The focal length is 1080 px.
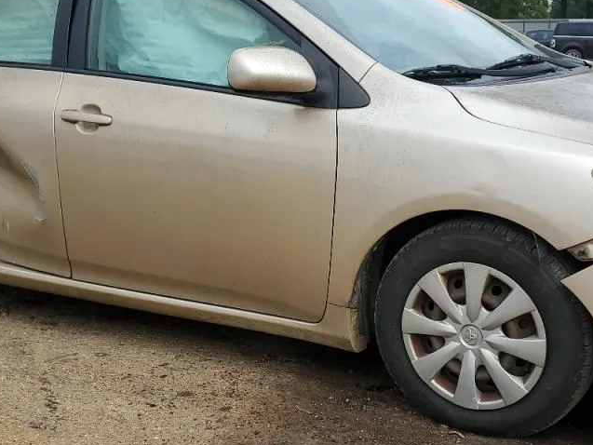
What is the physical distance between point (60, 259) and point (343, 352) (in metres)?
1.19

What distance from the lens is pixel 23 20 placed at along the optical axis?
4489 mm

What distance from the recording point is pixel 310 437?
342 centimetres

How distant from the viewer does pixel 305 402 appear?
373cm

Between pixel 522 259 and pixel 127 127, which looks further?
pixel 127 127

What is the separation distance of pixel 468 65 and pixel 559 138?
0.77 m

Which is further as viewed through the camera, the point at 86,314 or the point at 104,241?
the point at 86,314

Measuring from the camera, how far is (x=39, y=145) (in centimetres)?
422

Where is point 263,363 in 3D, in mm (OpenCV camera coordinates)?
(-125, 542, 4156)

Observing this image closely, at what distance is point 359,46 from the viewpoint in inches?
145

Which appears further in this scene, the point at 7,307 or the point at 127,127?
the point at 7,307

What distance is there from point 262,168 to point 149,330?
4.03 ft

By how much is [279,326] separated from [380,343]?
0.43 m

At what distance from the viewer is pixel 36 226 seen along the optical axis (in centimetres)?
434

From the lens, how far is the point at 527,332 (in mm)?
3247

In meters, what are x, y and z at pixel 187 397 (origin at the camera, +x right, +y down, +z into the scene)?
(-0.38, 0.61, 3.78)

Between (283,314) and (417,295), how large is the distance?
0.57m

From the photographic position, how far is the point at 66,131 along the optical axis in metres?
4.14

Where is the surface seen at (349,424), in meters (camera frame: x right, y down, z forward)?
(0.17, 0.66, 3.52)

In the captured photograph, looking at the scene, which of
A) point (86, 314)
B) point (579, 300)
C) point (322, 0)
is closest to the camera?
point (579, 300)

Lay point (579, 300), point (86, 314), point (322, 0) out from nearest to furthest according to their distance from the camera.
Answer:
point (579, 300) < point (322, 0) < point (86, 314)

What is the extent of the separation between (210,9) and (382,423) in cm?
163

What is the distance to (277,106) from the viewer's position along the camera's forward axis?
367 cm
